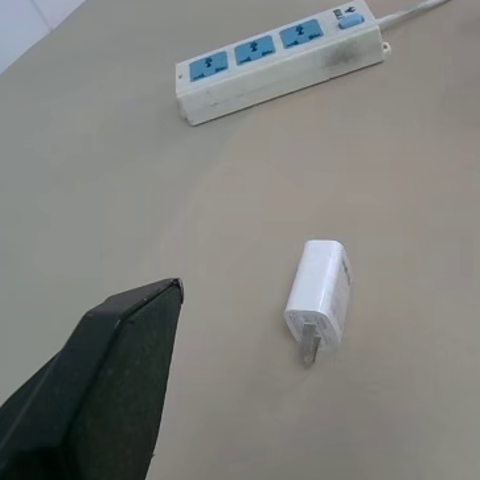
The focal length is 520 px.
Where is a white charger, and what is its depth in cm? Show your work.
Position in the image: (318, 306)
Endpoints: (307, 364), (327, 241)
Size in pixels = √((327 − 307)² + (364 − 241)²) = 125 px
Real size ≈ 6.4 cm
Distance from the camera = focal length × real size ÷ size in pixels = 520 × 6.4 ÷ 125 = 26.6 cm
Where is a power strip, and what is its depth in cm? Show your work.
Position in the image: (337, 41)
Endpoints: (177, 96), (378, 27)
Size in pixels = √((378 − 177)² + (96 − 27)²) = 213 px
Real size ≈ 16.7 cm
Distance from the camera = focal length × real size ÷ size in pixels = 520 × 16.7 ÷ 213 = 40.8 cm
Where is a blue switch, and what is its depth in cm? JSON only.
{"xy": [352, 19], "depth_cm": 41.0}
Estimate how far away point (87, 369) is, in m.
0.066
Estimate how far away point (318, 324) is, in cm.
25.6
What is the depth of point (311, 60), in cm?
41.0
